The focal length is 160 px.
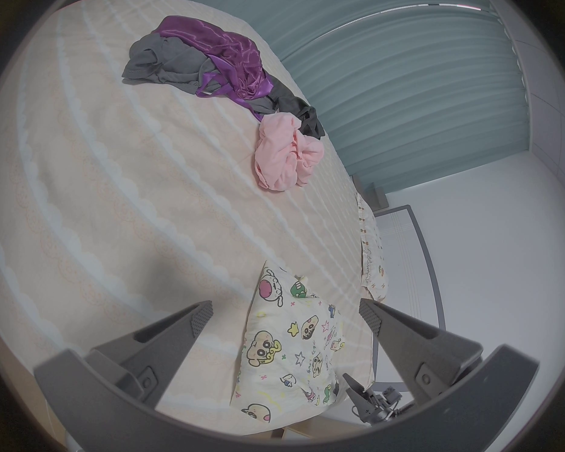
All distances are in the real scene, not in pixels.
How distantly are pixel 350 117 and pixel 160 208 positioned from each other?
1.534 m

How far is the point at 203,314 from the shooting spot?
3.20 inches

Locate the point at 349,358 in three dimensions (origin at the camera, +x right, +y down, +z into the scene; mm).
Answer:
(233, 469, 424)

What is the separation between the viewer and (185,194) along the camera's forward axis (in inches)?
6.80

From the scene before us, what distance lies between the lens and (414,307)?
75.6cm

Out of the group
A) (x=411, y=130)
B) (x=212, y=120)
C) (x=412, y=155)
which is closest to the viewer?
(x=212, y=120)

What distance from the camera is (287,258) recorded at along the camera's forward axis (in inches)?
11.79

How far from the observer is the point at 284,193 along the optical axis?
34.5 cm

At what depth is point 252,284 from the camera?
0.728 feet

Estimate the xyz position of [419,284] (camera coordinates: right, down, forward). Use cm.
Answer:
(93.8, 40.5, 81.9)

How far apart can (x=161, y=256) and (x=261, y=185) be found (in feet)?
0.670

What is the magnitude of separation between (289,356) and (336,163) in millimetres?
1053

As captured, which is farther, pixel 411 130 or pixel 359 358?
pixel 411 130

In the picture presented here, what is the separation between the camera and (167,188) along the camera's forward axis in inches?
6.10

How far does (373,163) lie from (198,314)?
176.0 centimetres

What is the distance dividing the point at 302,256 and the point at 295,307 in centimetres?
13.5

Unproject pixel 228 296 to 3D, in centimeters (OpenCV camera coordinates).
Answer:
(-6.9, 9.0, 18.7)

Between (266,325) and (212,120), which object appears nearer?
(266,325)

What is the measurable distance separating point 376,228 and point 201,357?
4.135 feet

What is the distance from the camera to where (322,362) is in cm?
24.7

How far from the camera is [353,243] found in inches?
29.65

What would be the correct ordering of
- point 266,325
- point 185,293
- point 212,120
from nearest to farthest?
1. point 185,293
2. point 266,325
3. point 212,120

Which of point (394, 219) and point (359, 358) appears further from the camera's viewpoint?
point (394, 219)
